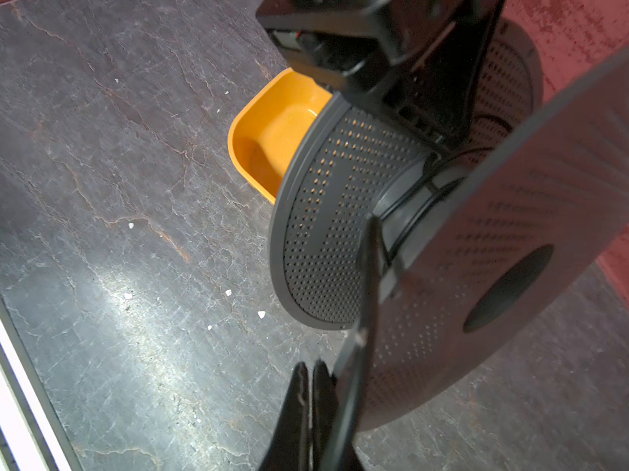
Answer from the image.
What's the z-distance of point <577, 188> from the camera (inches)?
Approx. 3.6 inches

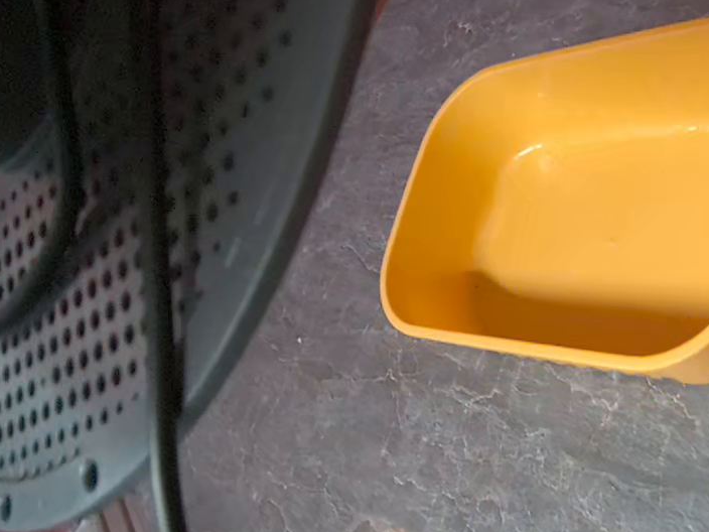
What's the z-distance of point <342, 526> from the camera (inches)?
Approx. 18.8 inches

